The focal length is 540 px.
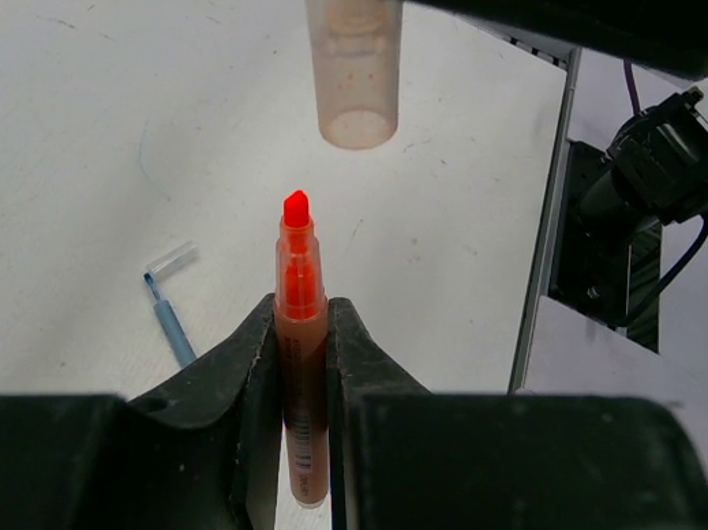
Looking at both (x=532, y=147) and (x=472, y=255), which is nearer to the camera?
(x=472, y=255)

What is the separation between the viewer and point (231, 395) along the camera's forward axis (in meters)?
0.080

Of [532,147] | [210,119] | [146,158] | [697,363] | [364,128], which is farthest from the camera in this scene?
[532,147]

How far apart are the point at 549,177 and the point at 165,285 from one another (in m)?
0.389

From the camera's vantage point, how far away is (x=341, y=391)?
83 millimetres

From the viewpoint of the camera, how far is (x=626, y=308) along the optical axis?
48.9 cm

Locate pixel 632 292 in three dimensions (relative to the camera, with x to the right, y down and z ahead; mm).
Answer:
(255, 25, 502)

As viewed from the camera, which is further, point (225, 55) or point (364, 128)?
point (225, 55)

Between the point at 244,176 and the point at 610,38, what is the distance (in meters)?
0.371

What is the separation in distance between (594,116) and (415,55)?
0.214m

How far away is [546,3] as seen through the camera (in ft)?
0.256

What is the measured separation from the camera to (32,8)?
17.76 inches

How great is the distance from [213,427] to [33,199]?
38.7cm

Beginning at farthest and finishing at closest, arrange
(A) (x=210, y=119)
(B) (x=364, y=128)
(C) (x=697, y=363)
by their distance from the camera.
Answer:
1. (C) (x=697, y=363)
2. (A) (x=210, y=119)
3. (B) (x=364, y=128)

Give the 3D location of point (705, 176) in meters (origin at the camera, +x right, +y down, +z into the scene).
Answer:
(0.253, -0.064, 0.393)

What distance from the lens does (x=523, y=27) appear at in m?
0.078

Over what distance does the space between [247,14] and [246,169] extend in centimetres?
19.6

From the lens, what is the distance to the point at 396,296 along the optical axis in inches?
16.74

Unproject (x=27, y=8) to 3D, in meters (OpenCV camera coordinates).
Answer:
(-0.289, -0.227, 0.450)

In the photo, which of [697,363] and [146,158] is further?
[697,363]

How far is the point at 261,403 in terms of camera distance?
9.2cm

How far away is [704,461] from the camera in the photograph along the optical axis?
1.446ft

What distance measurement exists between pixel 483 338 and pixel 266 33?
0.358m
